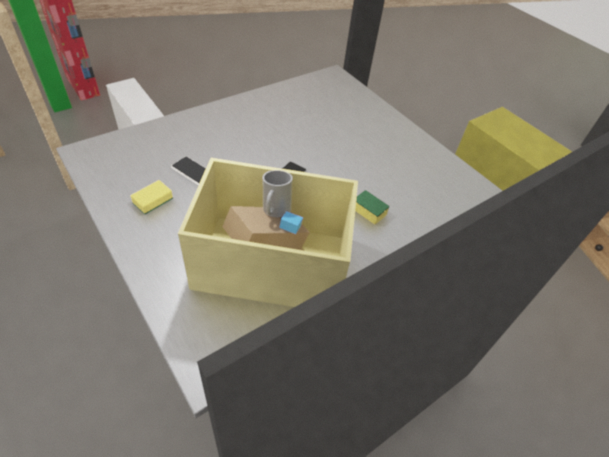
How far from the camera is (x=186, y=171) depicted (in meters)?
1.419

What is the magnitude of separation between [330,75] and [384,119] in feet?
1.148

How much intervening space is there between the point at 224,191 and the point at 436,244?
2.518 feet

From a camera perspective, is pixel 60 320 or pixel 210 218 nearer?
pixel 210 218

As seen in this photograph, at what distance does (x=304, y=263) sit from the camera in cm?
99.6

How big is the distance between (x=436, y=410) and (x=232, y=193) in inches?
54.13

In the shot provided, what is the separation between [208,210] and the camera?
3.848 ft

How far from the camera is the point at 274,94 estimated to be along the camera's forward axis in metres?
1.759

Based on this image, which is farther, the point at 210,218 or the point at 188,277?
the point at 210,218

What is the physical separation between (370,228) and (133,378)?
1.281 m

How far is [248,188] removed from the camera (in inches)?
47.31

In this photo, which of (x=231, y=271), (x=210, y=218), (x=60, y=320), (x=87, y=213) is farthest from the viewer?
(x=87, y=213)

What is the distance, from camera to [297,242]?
1159mm

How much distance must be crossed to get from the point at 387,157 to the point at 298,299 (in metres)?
0.686

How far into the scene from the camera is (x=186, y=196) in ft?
4.457

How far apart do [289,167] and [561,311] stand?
175.0cm

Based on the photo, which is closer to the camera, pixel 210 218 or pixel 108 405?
pixel 210 218

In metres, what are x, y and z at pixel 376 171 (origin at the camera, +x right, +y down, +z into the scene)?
(0.240, -0.190, 1.503)

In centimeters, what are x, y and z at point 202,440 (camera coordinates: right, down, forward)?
(-40.5, 84.5, 179.3)

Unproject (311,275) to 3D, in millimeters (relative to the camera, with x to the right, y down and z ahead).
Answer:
(16, 107, 1025)

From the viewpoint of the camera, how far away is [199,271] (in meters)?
1.079

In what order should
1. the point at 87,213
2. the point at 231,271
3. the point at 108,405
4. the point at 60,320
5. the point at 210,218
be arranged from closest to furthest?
the point at 231,271 < the point at 210,218 < the point at 108,405 < the point at 60,320 < the point at 87,213

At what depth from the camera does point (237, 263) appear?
103.1cm
